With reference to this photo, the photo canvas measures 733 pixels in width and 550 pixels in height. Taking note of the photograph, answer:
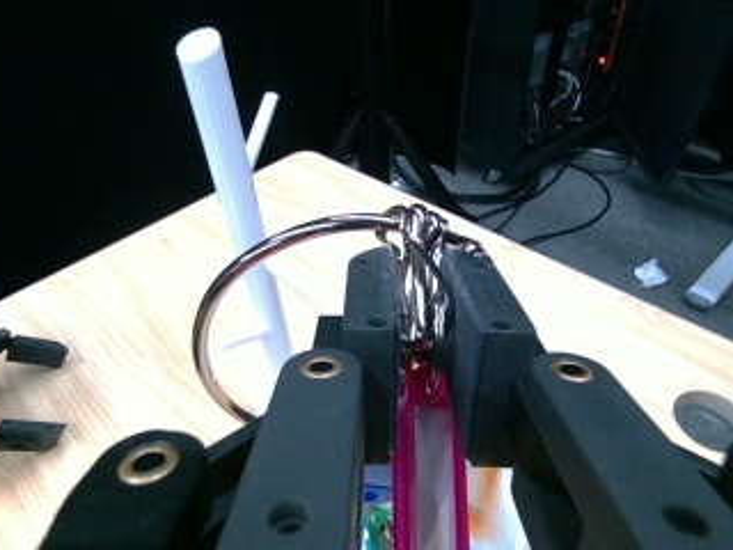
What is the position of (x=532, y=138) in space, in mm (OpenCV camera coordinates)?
(554, -454, 1643)

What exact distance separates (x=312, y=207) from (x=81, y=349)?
27.2 cm

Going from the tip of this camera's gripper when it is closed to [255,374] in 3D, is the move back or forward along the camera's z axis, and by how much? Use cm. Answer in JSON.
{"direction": "forward", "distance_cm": 29.1}

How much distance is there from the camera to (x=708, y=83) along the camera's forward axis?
1.193 meters

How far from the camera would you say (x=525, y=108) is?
5.021 ft

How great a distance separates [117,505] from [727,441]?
0.404 m

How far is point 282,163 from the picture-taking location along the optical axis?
25.75 inches

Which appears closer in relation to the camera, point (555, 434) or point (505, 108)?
point (555, 434)

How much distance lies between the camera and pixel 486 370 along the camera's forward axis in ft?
0.256

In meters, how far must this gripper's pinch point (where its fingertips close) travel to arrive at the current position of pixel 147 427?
0.332

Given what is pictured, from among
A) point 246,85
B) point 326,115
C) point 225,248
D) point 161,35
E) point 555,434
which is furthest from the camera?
point 326,115

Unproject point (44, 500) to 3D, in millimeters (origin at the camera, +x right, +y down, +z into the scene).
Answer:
(-217, 152, 338)

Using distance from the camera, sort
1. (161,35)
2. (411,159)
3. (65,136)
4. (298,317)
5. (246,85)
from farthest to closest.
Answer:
(411,159), (246,85), (161,35), (65,136), (298,317)

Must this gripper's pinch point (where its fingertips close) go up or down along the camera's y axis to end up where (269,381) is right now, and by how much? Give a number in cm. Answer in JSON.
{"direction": "down", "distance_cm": 7.8}

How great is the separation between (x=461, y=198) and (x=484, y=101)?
311 millimetres

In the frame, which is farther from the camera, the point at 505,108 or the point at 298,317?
the point at 505,108

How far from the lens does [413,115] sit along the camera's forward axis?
5.284ft

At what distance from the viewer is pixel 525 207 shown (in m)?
1.626

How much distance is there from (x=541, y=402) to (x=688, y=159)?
2071mm

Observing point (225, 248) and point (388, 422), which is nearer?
point (388, 422)

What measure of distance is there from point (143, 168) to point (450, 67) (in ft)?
3.081

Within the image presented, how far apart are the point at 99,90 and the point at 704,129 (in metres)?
1.911

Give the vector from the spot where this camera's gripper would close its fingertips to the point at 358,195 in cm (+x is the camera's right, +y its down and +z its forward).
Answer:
(-2.0, -9.9, 47.1)

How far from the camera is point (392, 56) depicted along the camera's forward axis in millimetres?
1506

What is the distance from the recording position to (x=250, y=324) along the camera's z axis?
445mm

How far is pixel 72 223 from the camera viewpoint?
938 millimetres

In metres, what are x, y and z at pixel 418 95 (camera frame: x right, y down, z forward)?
(0.163, -0.566, 1.561)
